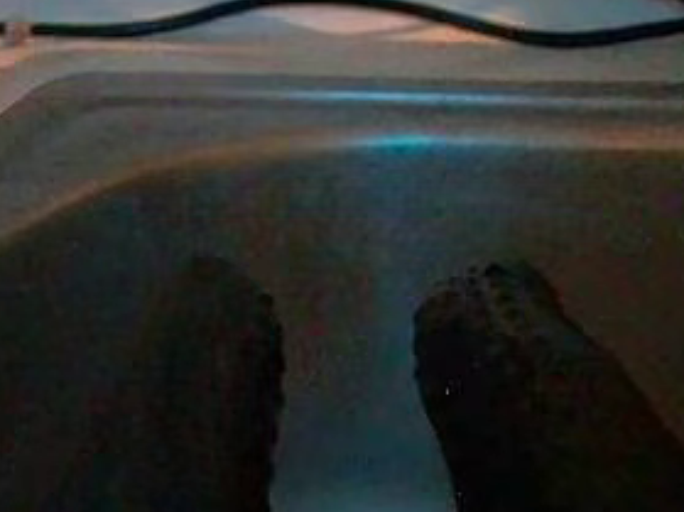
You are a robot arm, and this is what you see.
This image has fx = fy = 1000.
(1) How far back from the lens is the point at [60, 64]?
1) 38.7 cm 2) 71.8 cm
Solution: 1
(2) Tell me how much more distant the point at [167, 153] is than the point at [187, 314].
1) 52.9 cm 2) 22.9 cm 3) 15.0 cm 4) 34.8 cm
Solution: 2
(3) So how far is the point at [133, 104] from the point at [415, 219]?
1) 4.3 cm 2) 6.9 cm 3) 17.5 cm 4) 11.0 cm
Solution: 4
